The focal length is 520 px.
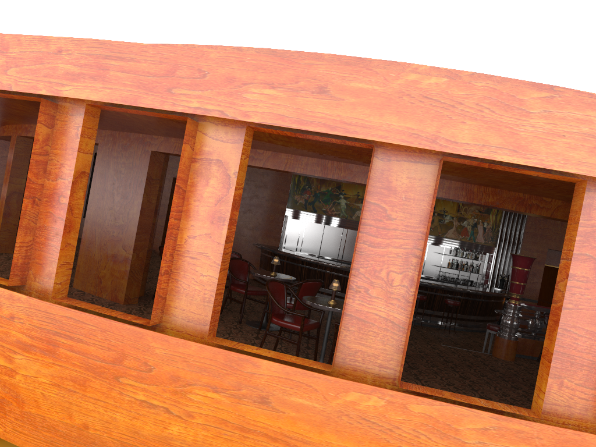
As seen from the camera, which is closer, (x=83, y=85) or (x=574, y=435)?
(x=574, y=435)

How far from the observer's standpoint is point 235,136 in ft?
11.7

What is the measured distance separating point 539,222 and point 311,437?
536 inches

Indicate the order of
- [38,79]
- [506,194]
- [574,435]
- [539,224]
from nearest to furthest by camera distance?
[574,435], [38,79], [506,194], [539,224]

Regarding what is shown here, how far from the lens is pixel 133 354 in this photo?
346 centimetres

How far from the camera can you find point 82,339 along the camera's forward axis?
3.58 m

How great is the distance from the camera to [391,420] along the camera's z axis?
3109 mm

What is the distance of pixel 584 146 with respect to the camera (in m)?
2.98

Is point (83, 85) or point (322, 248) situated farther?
point (322, 248)

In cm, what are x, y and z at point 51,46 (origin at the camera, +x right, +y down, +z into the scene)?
(-181, -135, 379)

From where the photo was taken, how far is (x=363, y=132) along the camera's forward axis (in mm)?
3149

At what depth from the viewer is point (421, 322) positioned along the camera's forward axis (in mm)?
11807

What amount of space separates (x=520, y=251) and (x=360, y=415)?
13.1 metres

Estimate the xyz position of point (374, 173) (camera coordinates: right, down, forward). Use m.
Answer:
(0.50, -0.37, 3.35)

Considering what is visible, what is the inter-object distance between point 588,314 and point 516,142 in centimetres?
117

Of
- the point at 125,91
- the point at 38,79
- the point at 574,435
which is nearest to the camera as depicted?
the point at 574,435

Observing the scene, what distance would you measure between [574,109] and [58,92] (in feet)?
11.3

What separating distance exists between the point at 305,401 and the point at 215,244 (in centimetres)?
120

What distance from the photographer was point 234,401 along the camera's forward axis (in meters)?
3.29

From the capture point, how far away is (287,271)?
1354 cm

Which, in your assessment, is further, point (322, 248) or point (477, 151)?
point (322, 248)

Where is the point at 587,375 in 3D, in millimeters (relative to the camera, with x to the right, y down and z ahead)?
(1793, 895, 3197)

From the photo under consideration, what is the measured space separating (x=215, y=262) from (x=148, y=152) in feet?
12.1
